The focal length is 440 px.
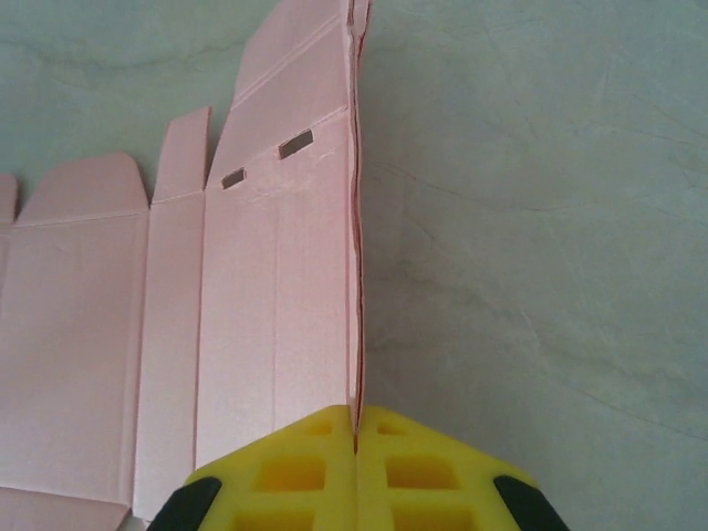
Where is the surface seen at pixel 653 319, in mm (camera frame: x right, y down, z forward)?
(113, 19, 160)

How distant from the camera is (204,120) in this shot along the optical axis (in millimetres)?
215

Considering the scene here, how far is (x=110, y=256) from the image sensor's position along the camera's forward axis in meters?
0.225

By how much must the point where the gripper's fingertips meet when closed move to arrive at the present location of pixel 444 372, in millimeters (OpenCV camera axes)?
(37, 8, 83)

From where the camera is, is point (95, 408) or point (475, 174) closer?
point (475, 174)

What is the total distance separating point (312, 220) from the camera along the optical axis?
0.135 m

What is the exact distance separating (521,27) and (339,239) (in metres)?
0.146

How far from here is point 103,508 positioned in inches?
7.78

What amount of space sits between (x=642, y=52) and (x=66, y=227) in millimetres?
293

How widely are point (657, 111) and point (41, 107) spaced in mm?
333

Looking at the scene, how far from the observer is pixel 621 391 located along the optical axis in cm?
15.8

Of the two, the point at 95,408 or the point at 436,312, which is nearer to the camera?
the point at 436,312

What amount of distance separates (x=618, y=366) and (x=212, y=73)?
239 mm

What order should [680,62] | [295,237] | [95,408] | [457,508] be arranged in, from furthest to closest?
[95,408], [680,62], [295,237], [457,508]

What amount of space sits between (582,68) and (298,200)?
0.453 feet

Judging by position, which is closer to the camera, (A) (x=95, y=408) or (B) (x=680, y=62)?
(B) (x=680, y=62)

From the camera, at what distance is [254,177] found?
16.6 centimetres

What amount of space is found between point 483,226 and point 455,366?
59 millimetres

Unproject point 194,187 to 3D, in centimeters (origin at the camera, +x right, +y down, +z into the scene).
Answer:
(-7.3, -3.7, 20.4)

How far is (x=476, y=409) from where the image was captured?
0.170 m

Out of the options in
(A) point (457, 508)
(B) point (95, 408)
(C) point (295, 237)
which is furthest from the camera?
(B) point (95, 408)

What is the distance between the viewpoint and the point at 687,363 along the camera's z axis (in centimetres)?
15.4

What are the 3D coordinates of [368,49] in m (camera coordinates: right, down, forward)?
(0.010, -0.107, 0.213)

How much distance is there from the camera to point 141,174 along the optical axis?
238mm

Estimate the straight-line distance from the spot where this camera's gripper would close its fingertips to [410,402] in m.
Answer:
0.090

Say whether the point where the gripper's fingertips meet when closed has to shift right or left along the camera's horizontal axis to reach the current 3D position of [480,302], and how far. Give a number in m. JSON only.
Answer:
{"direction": "right", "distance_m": 0.052}

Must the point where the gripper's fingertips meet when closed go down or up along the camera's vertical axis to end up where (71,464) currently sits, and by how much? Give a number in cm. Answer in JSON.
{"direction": "down", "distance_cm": 6.0}
